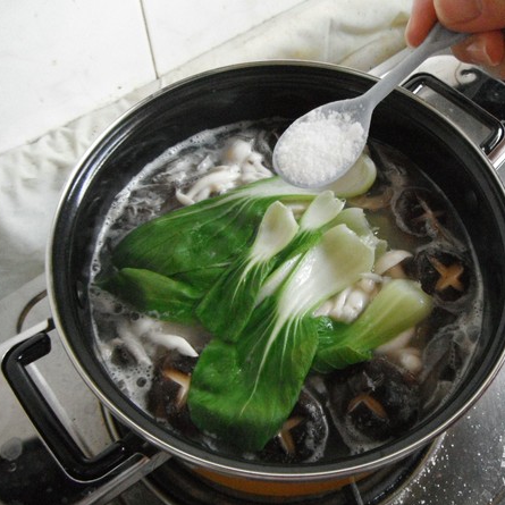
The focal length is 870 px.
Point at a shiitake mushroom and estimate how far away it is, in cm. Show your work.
Pixel: (373, 400)
Edge pixels: (330, 400), (419, 401)
Span in pixels = sqrt((419 - 330)**2 + (401 - 400)**2) = 89 px
True span ~ 4.2 cm
Depth = focal length * true span / span in pixels = 870 * 4.2 / 89 = 41.1 cm
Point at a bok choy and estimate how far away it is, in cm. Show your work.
Pixel: (274, 345)
Edge pixels: (212, 431), (351, 232)
Span in pixels = sqrt((351 - 212)**2 + (431 - 232)**2) = 243 px
True span ~ 11.7 cm
Depth = focal length * true span / span in pixels = 870 * 11.7 / 243 = 41.9 cm
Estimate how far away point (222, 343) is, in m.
0.423
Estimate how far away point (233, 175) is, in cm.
48.8
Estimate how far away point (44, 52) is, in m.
0.484
